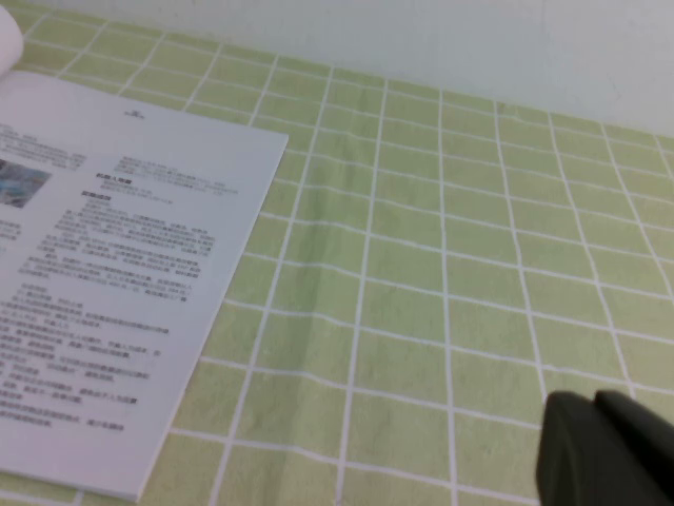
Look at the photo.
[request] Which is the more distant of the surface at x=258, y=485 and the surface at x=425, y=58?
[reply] The surface at x=425, y=58, by depth.
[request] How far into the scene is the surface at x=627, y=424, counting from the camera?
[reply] 0.091 m.
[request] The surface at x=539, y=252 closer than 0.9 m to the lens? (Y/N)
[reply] Y.
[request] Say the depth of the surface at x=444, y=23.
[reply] 0.532 m or so.
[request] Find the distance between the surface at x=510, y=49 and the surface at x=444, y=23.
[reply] 0.061 m or so.
